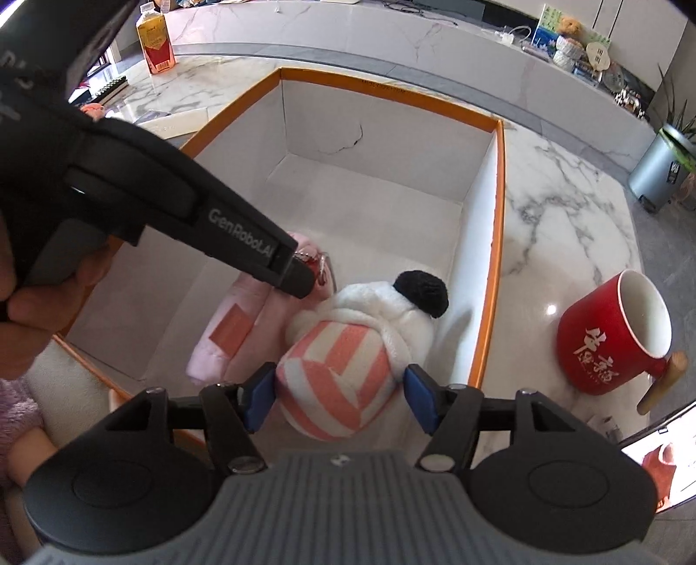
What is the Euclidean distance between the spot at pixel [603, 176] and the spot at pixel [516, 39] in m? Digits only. 1.305
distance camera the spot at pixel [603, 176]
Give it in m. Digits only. 0.394
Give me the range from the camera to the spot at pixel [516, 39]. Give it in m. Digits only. 1.058
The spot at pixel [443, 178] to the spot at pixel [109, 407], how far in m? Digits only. 0.386
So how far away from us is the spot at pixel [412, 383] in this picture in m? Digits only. 0.113
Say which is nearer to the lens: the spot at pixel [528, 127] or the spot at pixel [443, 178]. spot at pixel [443, 178]
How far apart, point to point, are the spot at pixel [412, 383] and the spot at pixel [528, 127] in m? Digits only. 1.520
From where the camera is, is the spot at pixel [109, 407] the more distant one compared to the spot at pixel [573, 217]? No.
